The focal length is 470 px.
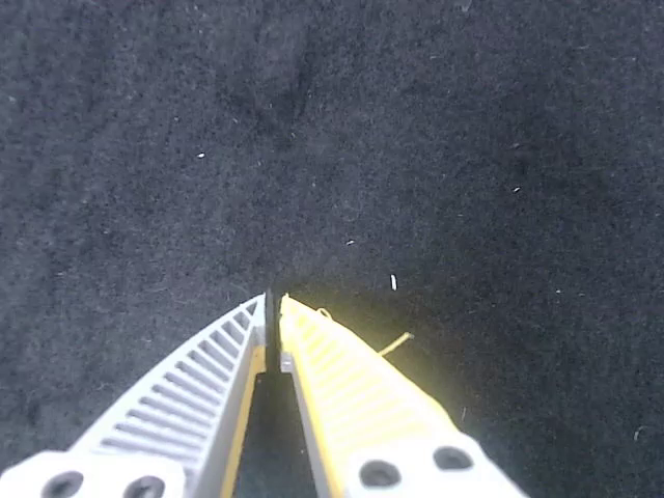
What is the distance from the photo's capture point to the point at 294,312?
117mm

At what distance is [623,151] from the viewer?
14.1cm

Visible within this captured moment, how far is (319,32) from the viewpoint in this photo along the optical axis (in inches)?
5.26

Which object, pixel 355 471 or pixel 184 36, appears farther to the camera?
pixel 184 36

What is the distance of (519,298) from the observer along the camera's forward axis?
0.445 feet

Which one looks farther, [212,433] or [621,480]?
[621,480]

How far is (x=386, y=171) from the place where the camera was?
5.25 inches

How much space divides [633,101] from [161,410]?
153mm

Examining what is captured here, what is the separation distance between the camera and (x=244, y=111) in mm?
130

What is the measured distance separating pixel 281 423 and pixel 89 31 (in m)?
0.12

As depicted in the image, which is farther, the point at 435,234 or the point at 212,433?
the point at 435,234

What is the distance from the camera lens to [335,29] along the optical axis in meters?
0.13

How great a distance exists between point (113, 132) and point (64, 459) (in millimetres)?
86

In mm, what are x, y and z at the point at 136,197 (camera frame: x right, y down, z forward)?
(-49, -12, 126)

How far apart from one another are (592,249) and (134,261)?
0.425 feet

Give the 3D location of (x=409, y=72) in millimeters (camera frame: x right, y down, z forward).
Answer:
(26, -49, 135)

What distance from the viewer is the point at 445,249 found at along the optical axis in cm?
13.4

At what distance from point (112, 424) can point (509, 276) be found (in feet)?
0.35

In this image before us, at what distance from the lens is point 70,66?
12.6 centimetres

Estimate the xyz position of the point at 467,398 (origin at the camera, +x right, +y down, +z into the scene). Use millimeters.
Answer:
(41, 44, 133)
